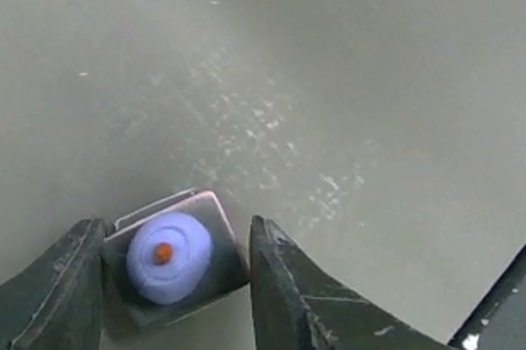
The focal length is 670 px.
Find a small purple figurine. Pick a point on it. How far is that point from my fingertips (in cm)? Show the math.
Where the fingertips would meet: pixel (174, 236), depth ≈ 14.9 cm
Small purple figurine: pixel (171, 247), depth ≈ 13.7 cm
Ahead = object depth - fingertip depth = 13.7 - 14.9 = -1.2 cm
Right of the fingertips ≈ -0.1 cm
Down from the fingertips ≈ 0.1 cm
Total distance = sqrt(ahead^2 + right^2 + down^2) = sqrt((-1.2)^2 + (-0.1)^2 + 0.1^2) = 1.2 cm
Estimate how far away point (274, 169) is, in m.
0.163
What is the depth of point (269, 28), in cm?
16.9
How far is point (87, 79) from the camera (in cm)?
16.2
